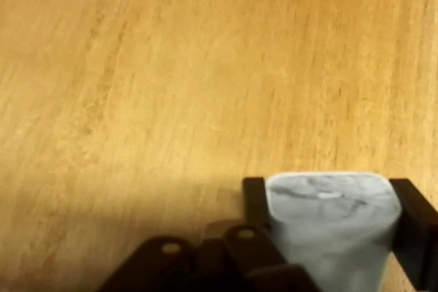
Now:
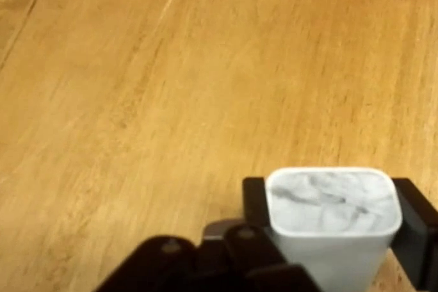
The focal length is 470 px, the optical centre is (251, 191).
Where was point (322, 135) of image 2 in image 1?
[317, 136]
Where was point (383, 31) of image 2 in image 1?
[376, 12]
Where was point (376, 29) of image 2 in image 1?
[369, 9]
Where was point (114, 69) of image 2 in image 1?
[70, 60]
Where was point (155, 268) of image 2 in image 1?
on the gripper
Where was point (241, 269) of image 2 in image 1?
on the gripper
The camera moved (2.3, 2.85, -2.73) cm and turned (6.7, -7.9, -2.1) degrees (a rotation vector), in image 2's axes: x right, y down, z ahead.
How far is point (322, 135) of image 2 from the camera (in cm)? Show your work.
In image 1: (317, 136)
Lens distortion: small
Without the rotation = (317, 136) rotated by (-6.7, 7.9, 2.1) degrees = (385, 194)
Shift in x = 385 - 322 = 63 px
Pixels from centre = 385 - 251 = 134 px
Depth = (focal length · move right - pixels from centre · move ahead) / shift = (470 · 2.3 - 134 · (-2.73)) / 63 = (1081 - (-365.82)) / 63 = 1446.82 / 63 = 23.0 cm
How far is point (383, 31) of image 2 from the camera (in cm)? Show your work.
In image 1: (376, 12)
Lens distortion: small
Without the rotation = (376, 12) rotated by (-6.7, 7.9, 2.1) degrees = (448, 72)
Shift in x = 448 - 383 = 65 px
Pixels from centre = 448 - 251 = 197 px
Depth = (focal length · move right - pixels from centre · move ahead) / shift = (470 · 2.3 - 197 · (-2.73)) / 65 = (1081 - (-537.81)) / 65 = 1618.81 / 65 = 24.9 cm
